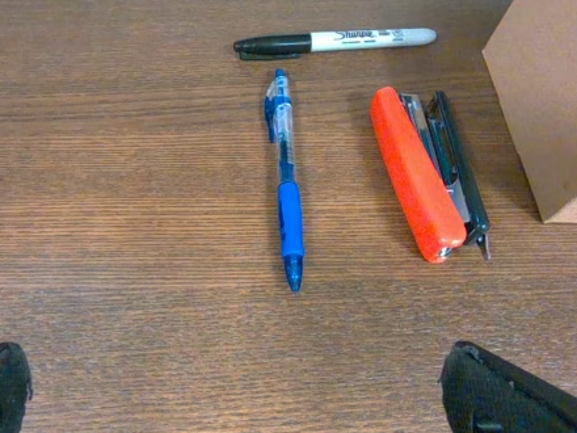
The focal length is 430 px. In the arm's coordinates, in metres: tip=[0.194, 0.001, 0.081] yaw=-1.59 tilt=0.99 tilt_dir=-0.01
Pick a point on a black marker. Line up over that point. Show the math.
Black marker: at (335, 38)
Where the gripper would land: (239, 409)
Error right in the image ≈ 0.061 m
Error up in the image ≈ 0.222 m
Image right, in the arm's axes = (cos(yaw), sin(yaw)) = (cos(-1.59), sin(-1.59)) = (-0.019, -1.000)
Image up, in the arm's axes = (-sin(yaw), cos(yaw)) = (1.000, -0.019)
Move = error right * image right + error up * image up = 0.061 * (-0.019, -1.000) + 0.222 * (1.000, -0.019) = (0.221, -0.065) m
New position = tip + move = (0.194, 0.001) + (0.221, -0.065) = (0.415, -0.064) m
Distance to move = sqrt(0.221^2 + (-0.065)^2) = 0.230 m
Lined up before the move (within 0.02 m)? 0.230 >= 0.02, so no
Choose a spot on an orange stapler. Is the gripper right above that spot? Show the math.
Orange stapler: at (422, 172)
Where the gripper would land: (239, 409)
Error right in the image ≈ 0.091 m
Error up in the image ≈ 0.108 m
Image right, in the arm's axes = (cos(yaw), sin(yaw)) = (cos(-1.59), sin(-1.59)) = (-0.019, -1.000)
Image up, in the arm's axes = (-sin(yaw), cos(yaw)) = (1.000, -0.019)
Move = error right * image right + error up * image up = 0.091 * (-0.019, -1.000) + 0.108 * (1.000, -0.019) = (0.106, -0.093) m
New position = tip + move = (0.194, 0.001) + (0.106, -0.093) = (0.300, -0.092) m
Distance to move = sqrt(0.106^2 + (-0.093)^2) = 0.141 m
Lined up (within 0.02 m)? 0.141 >= 0.02, so no
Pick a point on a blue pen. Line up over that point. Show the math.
Blue pen: at (286, 186)
Where the gripper would land: (239, 409)
Error right in the image ≈ 0.023 m
Error up in the image ≈ 0.104 m
Image right, in the arm's axes = (cos(yaw), sin(yaw)) = (cos(-1.59), sin(-1.59)) = (-0.019, -1.000)
Image up, in the arm's axes = (-sin(yaw), cos(yaw)) = (1.000, -0.019)
Move = error right * image right + error up * image up = 0.023 * (-0.019, -1.000) + 0.104 * (1.000, -0.019) = (0.104, -0.025) m
New position = tip + move = (0.194, 0.001) + (0.104, -0.025) = (0.298, -0.024) m
Distance to move = sqrt(0.104^2 + (-0.025)^2) = 0.107 m
Lined up before the move (within 0.02 m)? 0.107 >= 0.02, so no
